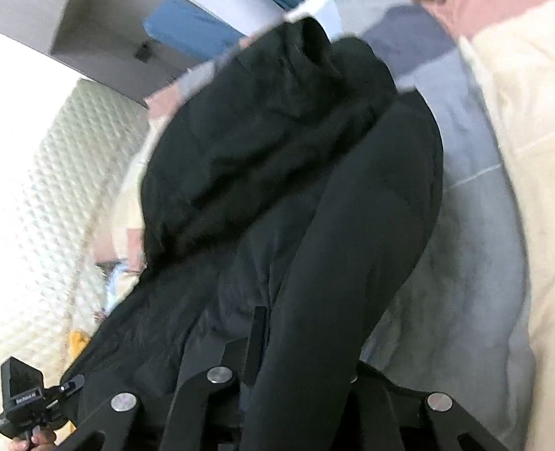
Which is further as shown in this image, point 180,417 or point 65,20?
point 65,20

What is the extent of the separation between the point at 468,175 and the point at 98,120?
4.642ft

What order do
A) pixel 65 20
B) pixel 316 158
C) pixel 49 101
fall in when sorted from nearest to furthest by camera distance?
pixel 316 158 → pixel 65 20 → pixel 49 101

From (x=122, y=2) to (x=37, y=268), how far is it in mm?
1357

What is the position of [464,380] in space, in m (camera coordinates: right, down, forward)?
(0.141, 0.115, 0.181)

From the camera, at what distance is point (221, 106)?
1.131 ft

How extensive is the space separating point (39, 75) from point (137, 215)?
1.075 m

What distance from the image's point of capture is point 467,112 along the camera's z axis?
0.260m

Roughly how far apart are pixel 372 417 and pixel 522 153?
0.828ft

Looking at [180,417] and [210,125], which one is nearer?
[180,417]

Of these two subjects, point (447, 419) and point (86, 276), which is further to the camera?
point (86, 276)

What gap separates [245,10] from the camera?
152.9 cm

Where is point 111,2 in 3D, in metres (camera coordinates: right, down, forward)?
(-0.872, -1.188, 1.147)

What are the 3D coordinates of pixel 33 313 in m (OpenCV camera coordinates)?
(-0.876, 0.307, 0.823)

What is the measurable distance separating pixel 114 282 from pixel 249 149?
2.543 ft

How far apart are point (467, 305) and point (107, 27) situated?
1.952m

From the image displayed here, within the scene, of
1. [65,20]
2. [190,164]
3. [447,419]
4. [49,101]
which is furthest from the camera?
[49,101]

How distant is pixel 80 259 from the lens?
3.294 ft

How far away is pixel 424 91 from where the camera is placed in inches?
12.39

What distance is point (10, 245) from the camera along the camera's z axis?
2.711 ft

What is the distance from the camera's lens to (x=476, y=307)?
200mm

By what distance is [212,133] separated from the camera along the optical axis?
363mm

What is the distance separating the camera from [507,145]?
0.204m
